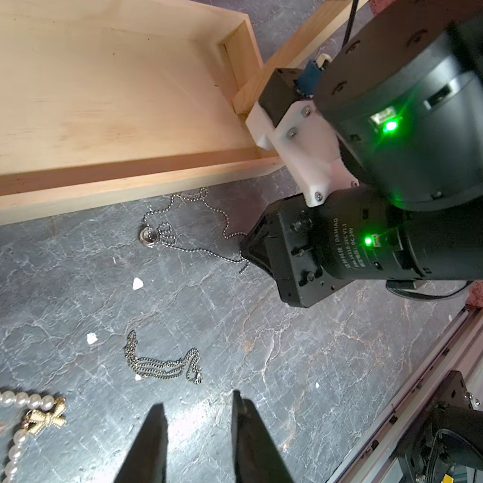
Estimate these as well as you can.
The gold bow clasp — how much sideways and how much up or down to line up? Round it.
0.10 m to the left and 0.09 m down, then it's aligned.
